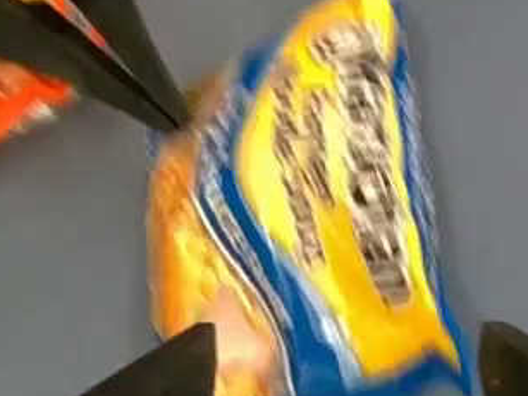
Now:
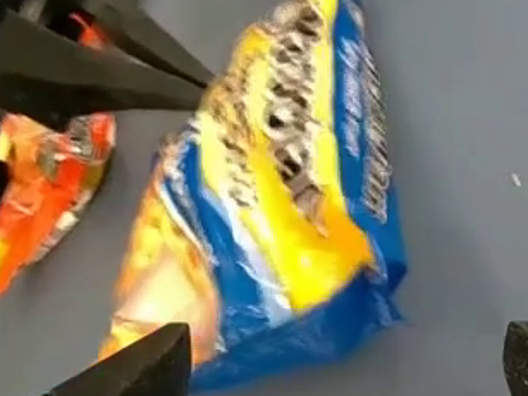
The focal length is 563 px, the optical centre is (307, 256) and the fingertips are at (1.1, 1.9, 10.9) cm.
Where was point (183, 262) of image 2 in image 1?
[240, 301]
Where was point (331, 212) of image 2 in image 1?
[420, 312]
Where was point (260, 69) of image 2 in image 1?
[332, 120]
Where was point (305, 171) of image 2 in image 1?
[396, 265]
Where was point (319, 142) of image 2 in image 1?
[406, 233]
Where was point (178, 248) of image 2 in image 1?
[234, 289]
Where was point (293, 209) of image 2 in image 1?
[371, 288]
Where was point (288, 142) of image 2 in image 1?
[379, 229]
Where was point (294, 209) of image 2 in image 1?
[373, 289]
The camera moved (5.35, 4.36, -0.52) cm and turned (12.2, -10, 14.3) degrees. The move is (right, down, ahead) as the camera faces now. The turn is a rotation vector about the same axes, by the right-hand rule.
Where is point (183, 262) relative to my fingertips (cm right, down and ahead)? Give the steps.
Same point in image 1: (240, 301)
Lens distortion: small
With the camera's turn undone = (240, 301) rotated by (-12.2, 10, -14.3) degrees = (366, 428)
Disparity in x = 366 - 183 = 183 px
Pixels from centre = 366 - 307 = 59 px
Depth = (focal length * move right - pixels from centre * move ahead) / disparity = (563 * 5.35 - 59 * (-0.52)) / 183 = (3012.05 - (-30.68)) / 183 = 3042.73 / 183 = 16.6 cm
Right of the camera = (x - centre x) * depth / focal length = (183 - 307) * 16.6 / 563 = -3.7 cm
Down from the camera = (y - centre y) * depth / focal length = (262 - 256) * 16.6 / 563 = 0.2 cm
From the fingertips = (right, down, depth) - fingertips = (-3.7, 0.2, 16.6) - (1.1, 1.9, 10.9) = (-4.8, -1.7, 5.7) cm
Is that point where the fingertips would close? no
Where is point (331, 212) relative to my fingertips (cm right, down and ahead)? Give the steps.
Same point in image 1: (420, 312)
Lens distortion: small
With the camera's turn undone = (420, 312) rotated by (-12.2, 10, -14.3) degrees = (561, 397)
Disparity in x = 561 - 331 = 230 px
Pixels from centre = 561 - 307 = 254 px
Depth = (focal length * move right - pixels from centre * move ahead) / disparity = (563 * 5.35 - 254 * (-0.52)) / 230 = (3012.05 - (-132.08)) / 230 = 3144.13 / 230 = 13.7 cm
Right of the camera = (x - centre x) * depth / focal length = (331 - 307) * 13.7 / 563 = 0.6 cm
Down from the camera = (y - centre y) * depth / focal length = (212 - 256) * 13.7 / 563 = -1.1 cm
From the fingertips = (right, down, depth) - fingertips = (0.6, -1.1, 13.7) - (1.1, 1.9, 10.9) = (-0.5, -3.0, 2.8) cm
Is that point where the fingertips would close? no
